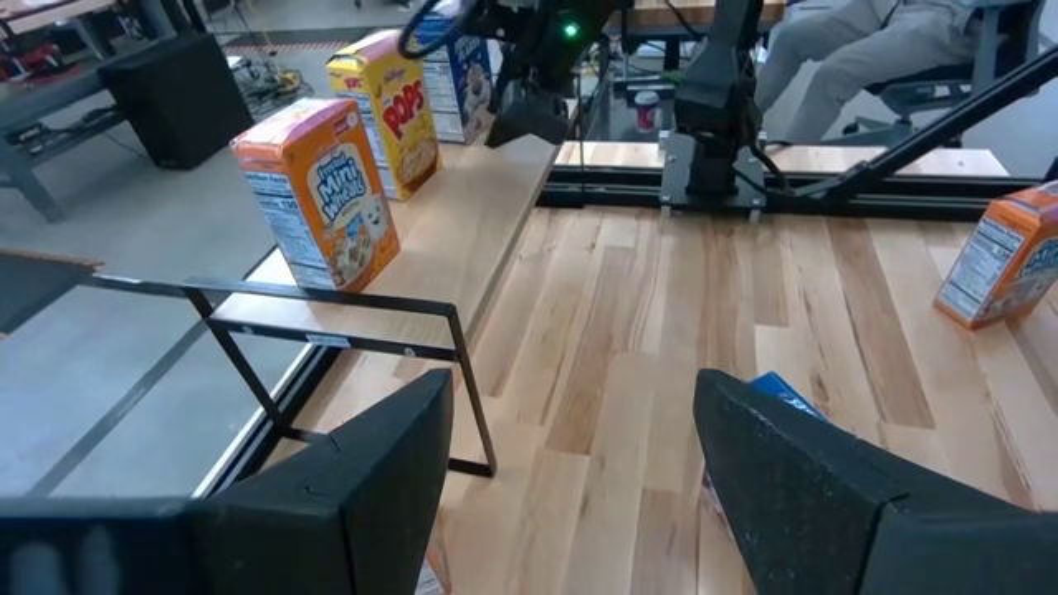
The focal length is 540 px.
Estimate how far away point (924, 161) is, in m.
0.71
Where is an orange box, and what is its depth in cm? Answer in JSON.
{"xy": [1004, 271], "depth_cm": 44.7}
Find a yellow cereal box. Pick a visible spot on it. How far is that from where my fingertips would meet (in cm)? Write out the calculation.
Where the fingertips would meet: at (582, 395), depth ≈ 11.0 cm
Yellow cereal box: at (372, 75), depth ≈ 41.7 cm
Ahead = object depth − fingertip depth = 41.7 − 11.0 = 30.7 cm
Right of the fingertips ≈ -13.5 cm
Down from the fingertips ≈ -19.7 cm
Straight-line distance = √(ahead² + right² + down²) = √(30.7² + (-13.5)² + (-19.7)²) = 38.9 cm
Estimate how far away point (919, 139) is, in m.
0.57
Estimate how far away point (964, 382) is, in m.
0.45
